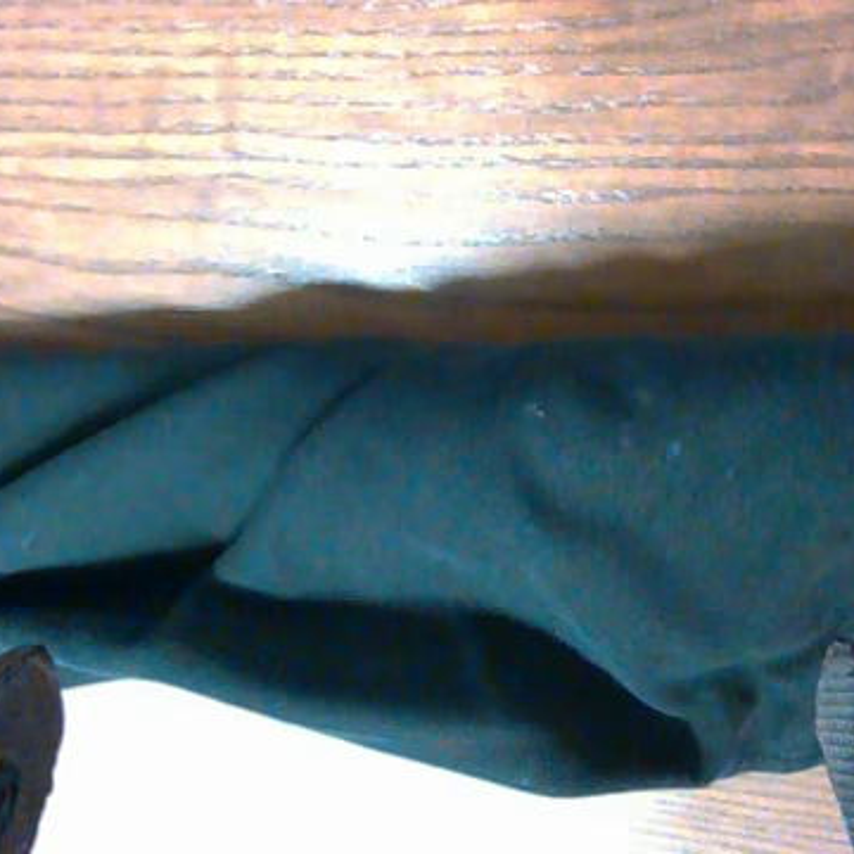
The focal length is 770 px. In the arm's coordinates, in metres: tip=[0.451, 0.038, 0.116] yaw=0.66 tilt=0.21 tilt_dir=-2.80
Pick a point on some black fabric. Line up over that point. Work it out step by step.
Black fabric: pixel (511, 558)
Spot straight below the gripper: (507, 449)
Offset right in the picture ≈ 0.002 m
Offset up in the picture ≈ -0.028 m
Picture right, in the arm's axes = (cos(yaw), sin(yaw)) = (cos(0.66), sin(0.66)) = (0.790, 0.613)
Picture up, in the arm's axes = (-sin(yaw), cos(yaw)) = (-0.613, 0.790)
Move = offset right × picture right + offset up × picture up = 0.002 × (0.790, 0.613) + (-0.028) × (-0.613, 0.790) = (0.019, -0.021) m
Goal = tip + move = (0.451, 0.038) + (0.019, -0.021) = (0.470, 0.017) m
Distance to move = √(0.019² + (-0.021)²) = 0.028 m
Lined up before the move (within 0.02 m)? 0.028 ≥ 0.02, so no
